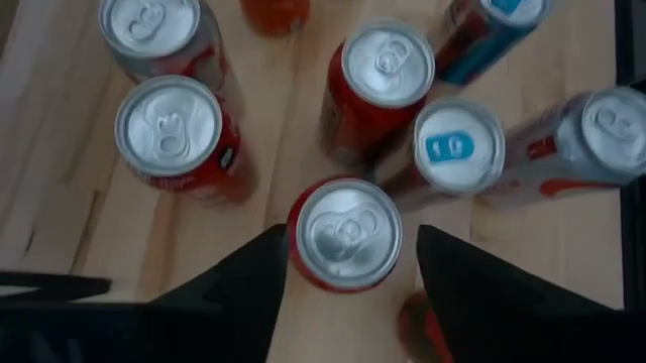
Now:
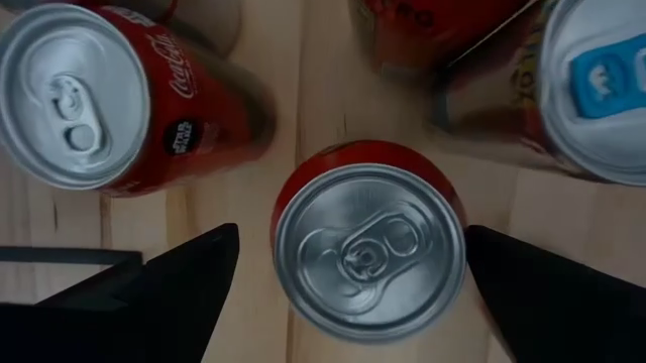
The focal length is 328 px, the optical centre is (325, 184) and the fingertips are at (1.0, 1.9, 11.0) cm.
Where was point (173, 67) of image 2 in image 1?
[231, 118]
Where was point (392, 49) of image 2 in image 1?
[347, 137]
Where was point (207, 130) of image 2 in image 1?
[236, 160]
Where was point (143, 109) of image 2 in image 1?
[215, 135]
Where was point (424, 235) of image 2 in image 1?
[380, 222]
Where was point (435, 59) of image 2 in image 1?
[369, 148]
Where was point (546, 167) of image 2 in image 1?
[432, 197]
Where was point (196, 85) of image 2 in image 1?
[238, 132]
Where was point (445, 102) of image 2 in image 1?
[374, 176]
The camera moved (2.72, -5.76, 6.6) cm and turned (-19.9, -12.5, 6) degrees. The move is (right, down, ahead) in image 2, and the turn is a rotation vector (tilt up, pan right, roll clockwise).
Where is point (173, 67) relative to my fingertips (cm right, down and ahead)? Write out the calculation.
In image 1: (231, 118)
Lens distortion: small
With the camera's turn undone = (231, 118) rotated by (19.9, 12.5, -6) degrees = (285, -1)
Disparity in x = 285 - 173 = 112 px
Pixels from centre = 285 - 325 = -40 px
Depth = (focal length × move right - pixels from centre × move ahead) / disparity = (328 × 2.72 - (-40) × 6.6) / 112 = (892.16 - (-264)) / 112 = 1156.16 / 112 = 10.3 cm
Right of the camera = (x - centre x) × depth / focal length = (173 - 325) × 10.3 / 328 = -4.8 cm
Down from the camera = (y - centre y) × depth / focal length = (67 - 184) × 10.3 / 328 = -3.7 cm
Offset = (right, down, depth) - fingertips = (-4.8, -3.7, 10.3) - (1.0, 1.9, 11.0) = (-5.8, -5.6, -0.7) cm
Between the fingers? no
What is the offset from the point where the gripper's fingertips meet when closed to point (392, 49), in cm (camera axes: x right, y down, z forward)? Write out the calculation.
In image 1: (347, 137)
Lens distortion: small
With the camera's turn undone = (347, 137) rotated by (19.9, 12.5, -6) degrees = (417, -3)
Disparity in y = -3 - 49 = -52 px
Pixels from centre = -3 - 184 = -187 px
Depth = (focal length × move down - pixels from centre × move ahead) / disparity = (328 × (-5.76) - (-187) × 6.6) / (-52) = (-1889.28 - (-1234.2)) / (-52) = -655.08 / (-52) = 12.6 cm
Right of the camera = (x - centre x) × depth / focal length = (392 - 325) × 12.6 / 328 = 2.6 cm
Down from the camera = (y - centre y) × depth / focal length = (49 - 184) × 12.6 / 328 = -5.2 cm
Offset = (right, down, depth) - fingertips = (2.6, -5.2, 12.6) - (1.0, 1.9, 11.0) = (1.6, -7.1, 1.6) cm
Between the fingers? no
